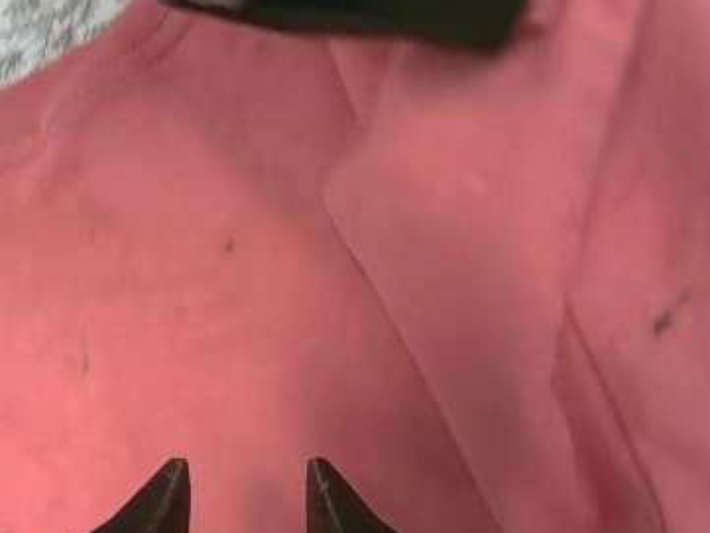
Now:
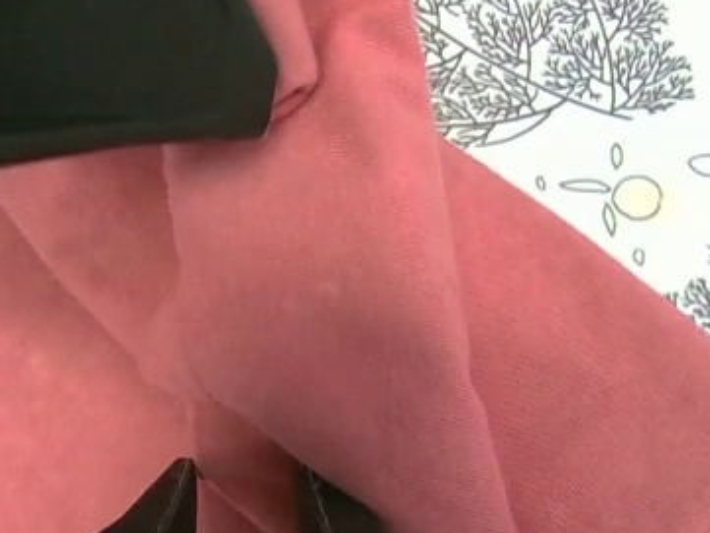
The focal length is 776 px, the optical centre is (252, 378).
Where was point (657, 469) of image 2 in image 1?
out of view
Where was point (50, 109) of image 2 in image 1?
moved
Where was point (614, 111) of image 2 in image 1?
out of view
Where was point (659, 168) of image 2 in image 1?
out of view
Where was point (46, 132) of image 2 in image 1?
moved
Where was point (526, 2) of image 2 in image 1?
out of view
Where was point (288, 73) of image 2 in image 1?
moved
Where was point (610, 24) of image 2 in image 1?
out of view
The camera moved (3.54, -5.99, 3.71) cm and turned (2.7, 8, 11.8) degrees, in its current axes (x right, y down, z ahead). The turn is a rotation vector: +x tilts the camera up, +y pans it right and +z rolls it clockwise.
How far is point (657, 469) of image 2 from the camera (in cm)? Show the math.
Match in image 1: out of view, so can't triangulate
Depth by eye ≈ 13.7 cm
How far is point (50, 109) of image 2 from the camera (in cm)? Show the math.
Match in image 1: it moved, so can't triangulate
Depth by eye ≈ 9.0 cm
